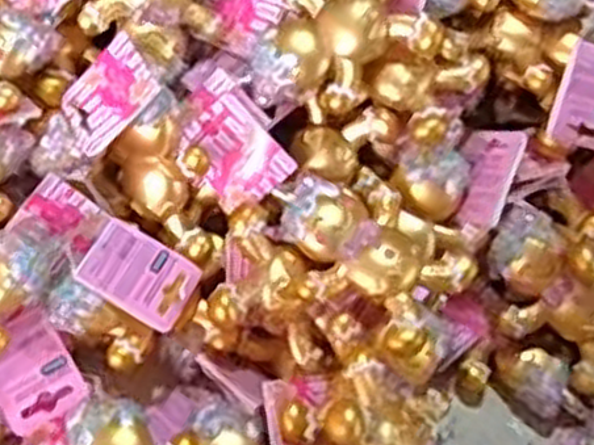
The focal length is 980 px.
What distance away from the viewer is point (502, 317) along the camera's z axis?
58.9 cm

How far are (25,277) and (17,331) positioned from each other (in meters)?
0.052

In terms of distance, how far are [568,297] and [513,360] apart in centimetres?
5.3

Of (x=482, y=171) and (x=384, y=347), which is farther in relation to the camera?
(x=482, y=171)

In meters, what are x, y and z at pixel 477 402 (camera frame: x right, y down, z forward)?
(0.107, 0.107, 0.602)

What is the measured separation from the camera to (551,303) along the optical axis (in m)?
0.576

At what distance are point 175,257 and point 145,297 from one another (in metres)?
0.029

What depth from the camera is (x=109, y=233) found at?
21.40 inches

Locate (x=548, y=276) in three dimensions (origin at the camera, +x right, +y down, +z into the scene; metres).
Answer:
(0.141, 0.030, 0.567)

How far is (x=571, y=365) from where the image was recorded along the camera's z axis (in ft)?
1.946

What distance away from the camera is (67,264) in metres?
0.526

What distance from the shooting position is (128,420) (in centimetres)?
52.1

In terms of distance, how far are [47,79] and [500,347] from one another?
0.312m

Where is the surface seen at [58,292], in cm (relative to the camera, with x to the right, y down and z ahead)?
(-12.9, 3.8, 52.4)

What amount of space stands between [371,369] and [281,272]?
7.6cm

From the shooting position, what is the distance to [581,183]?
2.162 ft

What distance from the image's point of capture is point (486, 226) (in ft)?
1.874

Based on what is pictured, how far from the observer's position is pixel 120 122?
52.7 cm

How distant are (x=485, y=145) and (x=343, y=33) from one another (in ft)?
0.377
